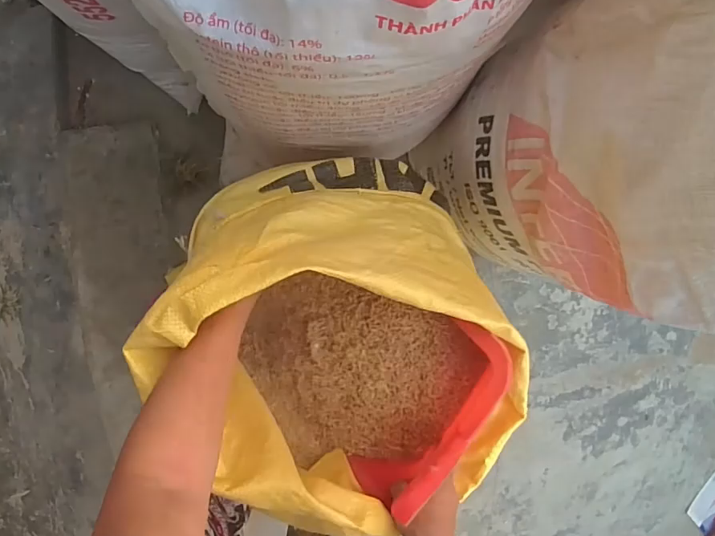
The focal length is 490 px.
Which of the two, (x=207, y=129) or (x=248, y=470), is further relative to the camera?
(x=207, y=129)

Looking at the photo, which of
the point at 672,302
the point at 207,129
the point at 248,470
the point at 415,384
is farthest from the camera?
the point at 207,129

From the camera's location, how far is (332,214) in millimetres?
460

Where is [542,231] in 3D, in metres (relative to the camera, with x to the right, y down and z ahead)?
(0.191, -0.038, 0.483)

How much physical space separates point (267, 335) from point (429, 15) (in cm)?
44.1

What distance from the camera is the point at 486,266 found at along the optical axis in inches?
45.96

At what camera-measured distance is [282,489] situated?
396 mm

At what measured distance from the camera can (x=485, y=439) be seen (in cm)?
56.5

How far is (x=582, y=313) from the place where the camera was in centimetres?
122.8

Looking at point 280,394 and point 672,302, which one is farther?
point 280,394

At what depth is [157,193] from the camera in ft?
3.21

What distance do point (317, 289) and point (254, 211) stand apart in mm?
126

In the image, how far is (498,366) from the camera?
1.464ft

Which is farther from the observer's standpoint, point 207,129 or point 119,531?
point 207,129

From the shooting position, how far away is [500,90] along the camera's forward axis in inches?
20.87

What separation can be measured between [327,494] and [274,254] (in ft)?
0.78

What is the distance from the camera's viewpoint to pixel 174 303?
1.233 feet

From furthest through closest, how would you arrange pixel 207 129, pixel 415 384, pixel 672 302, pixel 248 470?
1. pixel 207 129
2. pixel 415 384
3. pixel 248 470
4. pixel 672 302

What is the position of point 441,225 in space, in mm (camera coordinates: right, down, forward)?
(88, -45, 515)

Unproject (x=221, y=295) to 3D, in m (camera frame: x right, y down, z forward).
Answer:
(-0.103, 0.021, 0.365)

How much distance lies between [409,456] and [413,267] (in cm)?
26.8

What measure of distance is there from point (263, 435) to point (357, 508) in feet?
0.39

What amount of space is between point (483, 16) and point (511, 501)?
1370 millimetres
